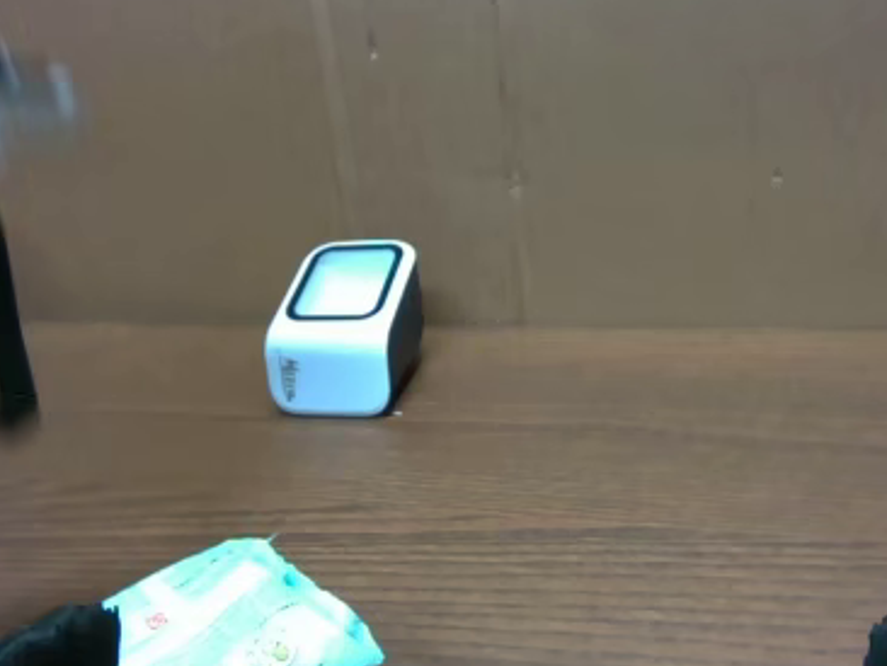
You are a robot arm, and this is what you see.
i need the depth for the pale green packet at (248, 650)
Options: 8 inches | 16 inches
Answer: 8 inches
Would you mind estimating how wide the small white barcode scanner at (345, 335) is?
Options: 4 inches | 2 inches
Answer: 4 inches
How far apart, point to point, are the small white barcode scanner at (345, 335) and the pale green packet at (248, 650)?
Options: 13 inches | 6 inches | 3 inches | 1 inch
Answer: 13 inches
